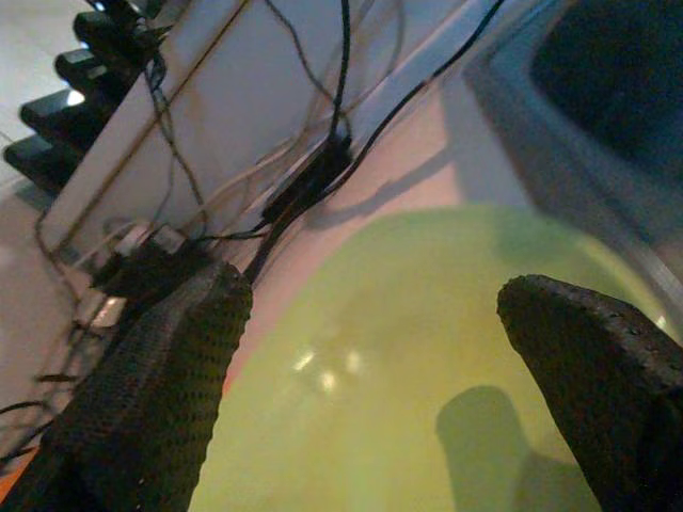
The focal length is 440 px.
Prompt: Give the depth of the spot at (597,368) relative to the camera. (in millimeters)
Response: ~71 mm

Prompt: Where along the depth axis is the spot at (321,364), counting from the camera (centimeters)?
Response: ~24.3 cm

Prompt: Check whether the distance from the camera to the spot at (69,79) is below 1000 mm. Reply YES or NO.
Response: YES

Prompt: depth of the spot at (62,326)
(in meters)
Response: ~0.633 m

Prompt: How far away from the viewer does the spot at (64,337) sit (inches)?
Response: ~24.6 in

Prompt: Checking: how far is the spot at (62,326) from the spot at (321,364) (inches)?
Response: ~22.1 in

